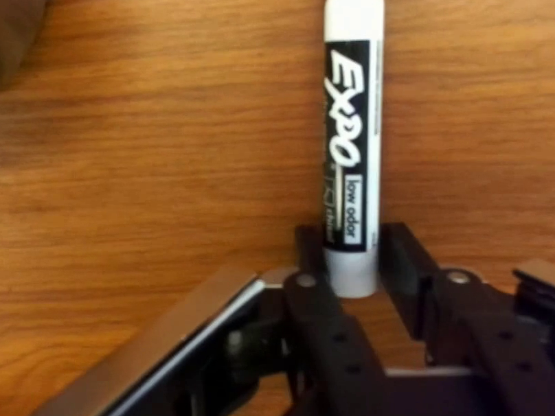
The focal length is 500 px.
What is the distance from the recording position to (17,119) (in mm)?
182

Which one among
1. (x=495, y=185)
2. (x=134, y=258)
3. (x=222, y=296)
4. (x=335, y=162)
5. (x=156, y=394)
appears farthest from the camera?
(x=134, y=258)

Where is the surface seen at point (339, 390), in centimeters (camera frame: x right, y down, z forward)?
(1.1, 3.1, 8.7)

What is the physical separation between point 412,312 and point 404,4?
9.6 cm

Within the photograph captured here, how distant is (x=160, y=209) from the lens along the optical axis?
18.6 cm

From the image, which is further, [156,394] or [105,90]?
[105,90]

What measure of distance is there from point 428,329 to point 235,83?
10.0cm

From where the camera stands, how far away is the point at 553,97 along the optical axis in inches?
6.39

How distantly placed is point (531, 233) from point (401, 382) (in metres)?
0.113

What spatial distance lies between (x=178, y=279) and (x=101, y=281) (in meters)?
0.031

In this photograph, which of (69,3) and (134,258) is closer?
(69,3)

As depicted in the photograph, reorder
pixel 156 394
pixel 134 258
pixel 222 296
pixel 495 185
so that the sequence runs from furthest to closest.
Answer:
pixel 134 258
pixel 495 185
pixel 222 296
pixel 156 394

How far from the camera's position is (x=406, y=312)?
0.449 feet

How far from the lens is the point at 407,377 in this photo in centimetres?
8.9

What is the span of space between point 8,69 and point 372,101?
0.391 feet

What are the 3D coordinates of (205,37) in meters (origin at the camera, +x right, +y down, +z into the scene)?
(-0.024, -0.057, 0.167)

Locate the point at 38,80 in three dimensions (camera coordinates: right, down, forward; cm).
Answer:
(-8.5, -4.5, 17.7)

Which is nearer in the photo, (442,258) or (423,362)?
(423,362)

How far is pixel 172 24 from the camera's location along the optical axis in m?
0.167

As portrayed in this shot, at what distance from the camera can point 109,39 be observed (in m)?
0.171

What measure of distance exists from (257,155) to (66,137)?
70mm

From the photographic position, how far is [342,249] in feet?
0.512

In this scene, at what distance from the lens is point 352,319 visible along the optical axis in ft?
0.346
